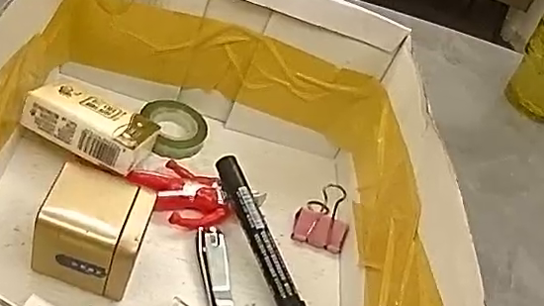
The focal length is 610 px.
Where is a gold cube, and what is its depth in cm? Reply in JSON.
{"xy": [90, 231], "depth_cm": 28.1}
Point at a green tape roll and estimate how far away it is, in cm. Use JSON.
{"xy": [174, 127], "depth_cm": 42.1}
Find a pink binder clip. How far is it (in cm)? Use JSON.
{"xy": [322, 226], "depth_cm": 38.6}
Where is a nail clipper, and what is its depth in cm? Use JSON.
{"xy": [216, 290], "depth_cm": 32.7}
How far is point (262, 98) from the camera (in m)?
0.42
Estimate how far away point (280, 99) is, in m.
0.42
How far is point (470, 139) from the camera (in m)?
0.55
